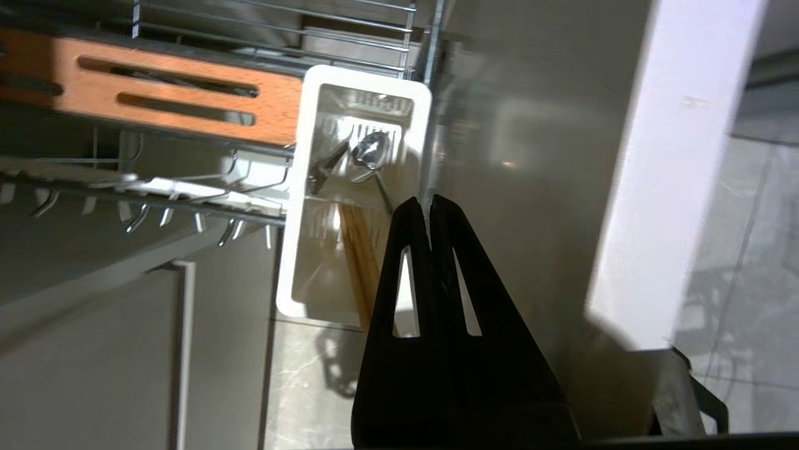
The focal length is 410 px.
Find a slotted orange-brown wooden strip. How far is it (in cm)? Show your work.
Location: (155, 97)
Opposite edges: (141, 124), (152, 52)
Size in pixels = sqrt((152 - 141)**2 + (124 - 52)**2) = 73 px
True size ~ 5.0 cm
Depth = focal length * true size / size in pixels = 410 * 5.0 / 73 = 28.1 cm
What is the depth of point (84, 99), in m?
0.28
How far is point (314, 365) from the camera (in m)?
0.89
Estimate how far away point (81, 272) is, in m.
0.31
